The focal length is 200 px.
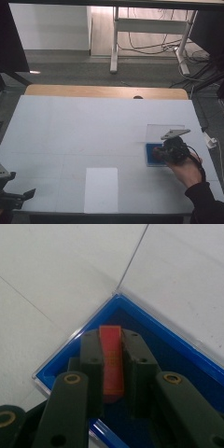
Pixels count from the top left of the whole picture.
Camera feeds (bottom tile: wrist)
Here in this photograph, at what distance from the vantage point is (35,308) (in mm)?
157

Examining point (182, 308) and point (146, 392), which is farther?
point (182, 308)

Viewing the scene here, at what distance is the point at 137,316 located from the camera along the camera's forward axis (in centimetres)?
14.5

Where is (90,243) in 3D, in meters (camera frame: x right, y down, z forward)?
(-0.021, -0.086, 0.187)

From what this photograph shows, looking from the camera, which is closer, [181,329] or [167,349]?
[167,349]

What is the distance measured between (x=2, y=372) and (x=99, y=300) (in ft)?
0.302

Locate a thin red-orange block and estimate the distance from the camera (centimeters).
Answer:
(111,359), 9.7 centimeters

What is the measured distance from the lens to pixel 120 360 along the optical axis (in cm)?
9.7

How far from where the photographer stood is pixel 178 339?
140 mm

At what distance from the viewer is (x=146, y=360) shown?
0.079 m

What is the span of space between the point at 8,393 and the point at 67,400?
9.5cm

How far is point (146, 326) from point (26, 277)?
0.108m

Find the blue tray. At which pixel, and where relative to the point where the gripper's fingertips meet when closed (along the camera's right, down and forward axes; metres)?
(192, 364), offset (0.055, 0.012, 0.024)

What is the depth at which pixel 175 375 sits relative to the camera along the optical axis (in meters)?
0.076

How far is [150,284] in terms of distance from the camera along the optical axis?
0.578ft

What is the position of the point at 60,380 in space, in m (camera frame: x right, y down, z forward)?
(-0.018, 0.016, 0.070)

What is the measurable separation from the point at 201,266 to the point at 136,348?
139mm

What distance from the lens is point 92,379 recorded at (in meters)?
0.078
